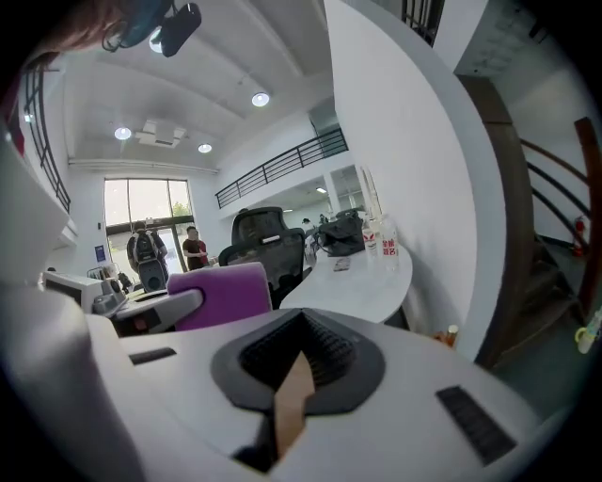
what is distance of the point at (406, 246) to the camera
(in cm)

77.3 centimeters

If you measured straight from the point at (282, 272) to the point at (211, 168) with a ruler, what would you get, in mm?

6301 millimeters

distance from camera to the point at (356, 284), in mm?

475 millimeters

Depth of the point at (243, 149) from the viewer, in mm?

4538 millimeters

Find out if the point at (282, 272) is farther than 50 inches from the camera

nope

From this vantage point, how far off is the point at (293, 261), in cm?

84.3 centimeters

